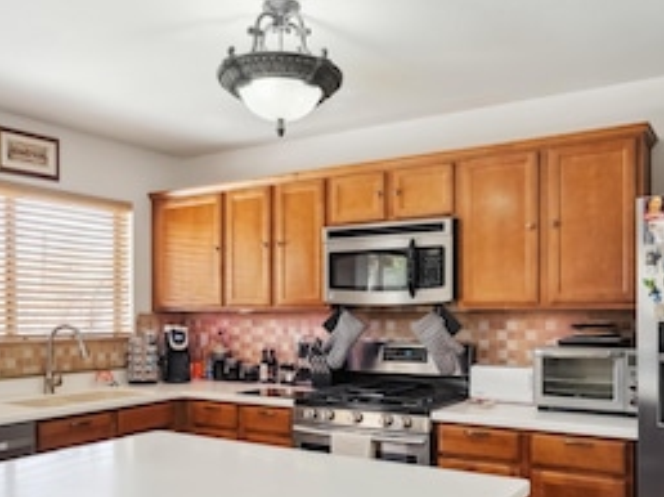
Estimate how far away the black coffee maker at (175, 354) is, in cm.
466.4
